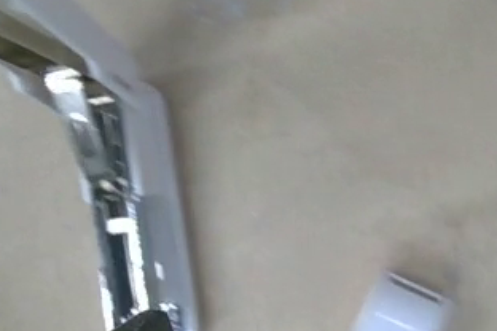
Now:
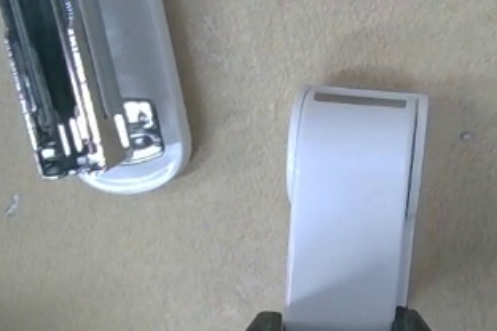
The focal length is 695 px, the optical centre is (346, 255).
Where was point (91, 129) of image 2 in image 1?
hidden
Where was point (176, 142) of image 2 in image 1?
[191, 329]
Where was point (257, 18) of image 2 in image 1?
[243, 257]
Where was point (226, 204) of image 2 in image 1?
out of view
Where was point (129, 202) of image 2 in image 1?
out of view
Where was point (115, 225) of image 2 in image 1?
out of view
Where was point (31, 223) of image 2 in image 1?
out of view
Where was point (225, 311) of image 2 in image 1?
out of view
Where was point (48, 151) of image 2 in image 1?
out of view
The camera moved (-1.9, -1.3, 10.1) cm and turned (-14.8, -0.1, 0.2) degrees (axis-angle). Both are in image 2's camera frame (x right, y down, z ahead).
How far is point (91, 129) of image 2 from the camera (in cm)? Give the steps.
Match in image 1: hidden, so can't triangulate
Estimated depth ≈ 13.7 cm
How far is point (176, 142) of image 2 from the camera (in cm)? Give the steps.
Match in image 1: (191, 329)
Lens distortion: small
With the camera's turn undone = (191, 329) rotated by (14.8, 0.1, -0.2) degrees = (191, 149)
Disparity in x = 191 - 176 = 15 px
Pixels from centre = 191 - 346 = -155 px
Depth = (focal length · move right - pixels from centre · move ahead) / disparity = (695 · (-1.9) - (-155) · 10.1) / 15 = (-1320.5 - (-1565.5)) / 15 = 245 / 15 = 16.3 cm
